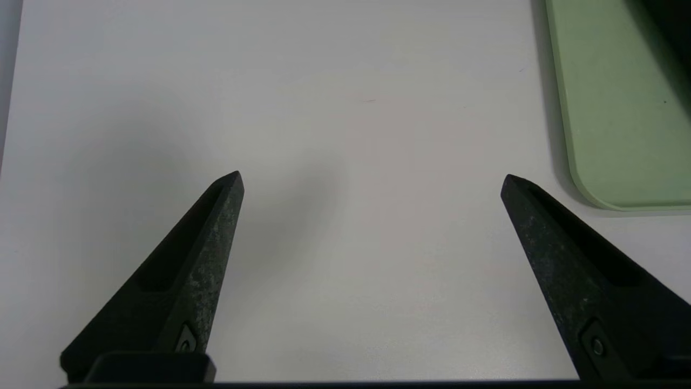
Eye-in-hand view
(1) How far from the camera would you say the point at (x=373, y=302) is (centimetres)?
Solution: Around 24.3 cm.
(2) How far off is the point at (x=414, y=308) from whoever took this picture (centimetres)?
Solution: Looks like 24.2 cm.
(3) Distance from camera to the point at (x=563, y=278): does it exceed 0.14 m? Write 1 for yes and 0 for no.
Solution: 0
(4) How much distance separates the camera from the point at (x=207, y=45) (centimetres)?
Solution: The camera is 27.9 cm from the point at (x=207, y=45).
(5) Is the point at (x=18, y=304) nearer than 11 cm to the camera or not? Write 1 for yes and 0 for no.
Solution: 0
